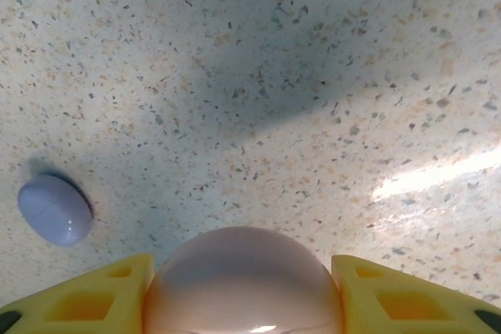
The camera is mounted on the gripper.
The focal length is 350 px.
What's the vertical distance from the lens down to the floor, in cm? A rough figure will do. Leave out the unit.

12

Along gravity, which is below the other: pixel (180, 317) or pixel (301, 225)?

pixel (301, 225)

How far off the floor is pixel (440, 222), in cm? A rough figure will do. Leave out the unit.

0

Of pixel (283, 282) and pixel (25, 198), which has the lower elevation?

pixel (25, 198)

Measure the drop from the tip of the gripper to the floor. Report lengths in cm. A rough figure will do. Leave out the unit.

6

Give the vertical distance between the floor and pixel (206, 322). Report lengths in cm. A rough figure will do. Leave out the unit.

8

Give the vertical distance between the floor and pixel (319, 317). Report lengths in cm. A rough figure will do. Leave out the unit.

7

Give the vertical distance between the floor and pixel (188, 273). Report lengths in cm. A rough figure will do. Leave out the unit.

8

